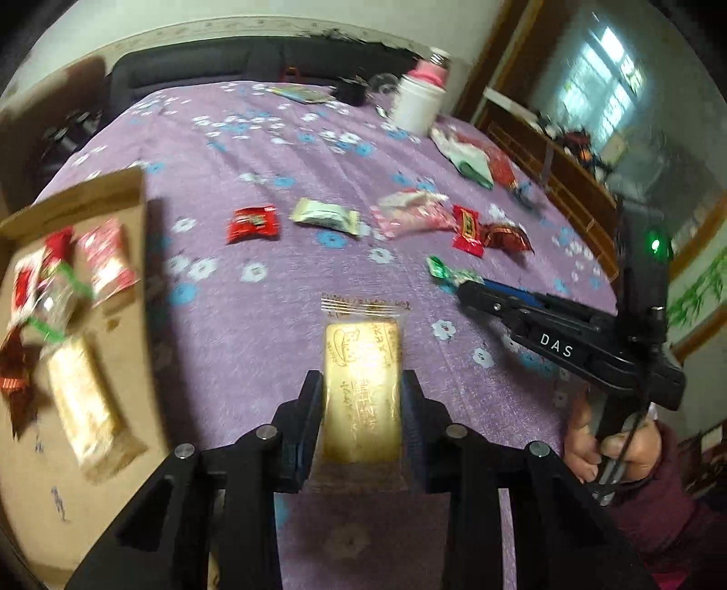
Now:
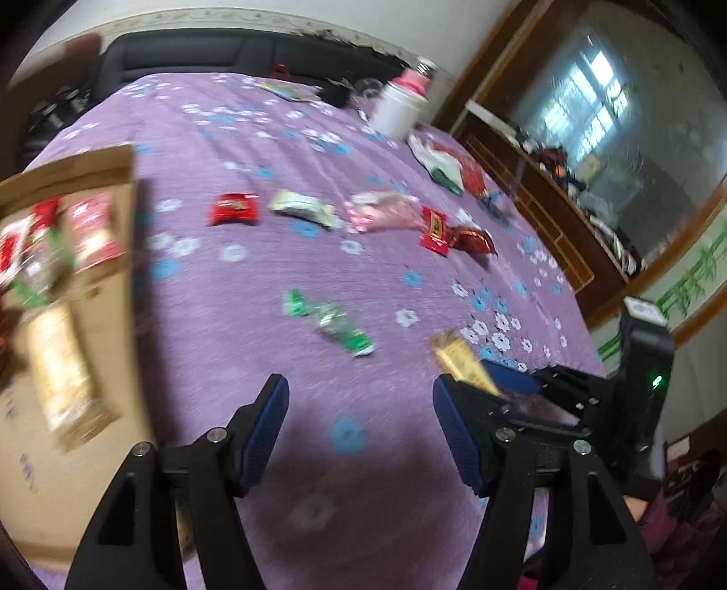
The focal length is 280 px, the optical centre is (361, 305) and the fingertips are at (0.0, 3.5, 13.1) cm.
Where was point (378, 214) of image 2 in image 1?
[407, 217]
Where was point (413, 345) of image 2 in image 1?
[452, 359]
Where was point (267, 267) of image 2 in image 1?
[292, 285]
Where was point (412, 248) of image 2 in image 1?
[445, 251]
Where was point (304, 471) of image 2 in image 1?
[339, 501]
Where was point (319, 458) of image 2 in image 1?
[354, 487]
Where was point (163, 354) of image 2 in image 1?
[186, 387]
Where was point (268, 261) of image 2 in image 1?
[292, 279]
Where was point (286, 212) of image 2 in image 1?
[308, 222]
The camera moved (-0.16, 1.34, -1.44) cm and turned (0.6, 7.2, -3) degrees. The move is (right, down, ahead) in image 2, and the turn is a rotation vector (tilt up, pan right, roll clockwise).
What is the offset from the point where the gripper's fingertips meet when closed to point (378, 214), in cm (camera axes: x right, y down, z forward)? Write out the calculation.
Same point in image 1: (407, 217)
Lens distortion: small
With the camera's turn undone = (407, 217) rotated by (-0.6, -7.2, 3) degrees = (376, 223)
Disparity in y = 223 - 214 = 9 px, too small to triangulate
Depth by eye ~ 27.2 cm
Right of the camera ~ 1.7 cm
Down from the camera ~ -9.2 cm
Offset = (right, down, depth) - fingertips = (1.7, -9.2, 27.2) - (0.0, 3.5, 13.1) = (1.7, -12.7, 14.1) cm
Between the fingers? no
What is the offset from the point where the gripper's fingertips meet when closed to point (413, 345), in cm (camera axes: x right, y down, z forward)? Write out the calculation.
Same point in image 1: (452, 359)
Lens distortion: too large to triangulate
Depth by eye ~ 21.3 cm
Right of the camera = (x - centre x) * depth / focal length = (413 - 361) * 21.3 / 280 = 4.0 cm
Down from the camera = (y - centre y) * depth / focal length = (345 - 305) * 21.3 / 280 = 3.0 cm
Offset = (right, down, depth) - fingertips = (4.0, 3.0, 21.3) - (0.0, 3.5, 13.1) = (4.0, -0.5, 8.2) cm
Between the fingers? no
